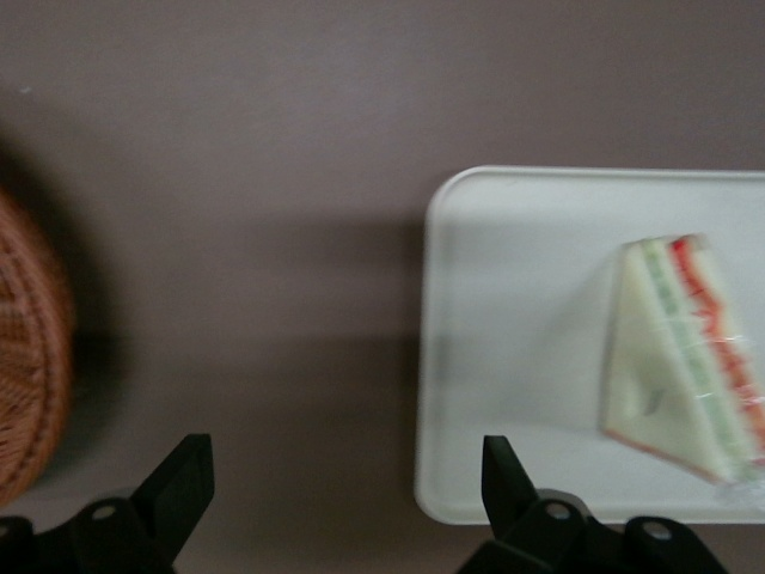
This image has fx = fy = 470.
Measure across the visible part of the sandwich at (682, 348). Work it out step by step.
True span ≈ 14.2 cm
Endpoints: (682, 237), (682, 466)
Span in pixels = 466 − 237 = 229 px
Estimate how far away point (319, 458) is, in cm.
34.9
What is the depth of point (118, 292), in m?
0.307
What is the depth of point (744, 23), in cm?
27.2
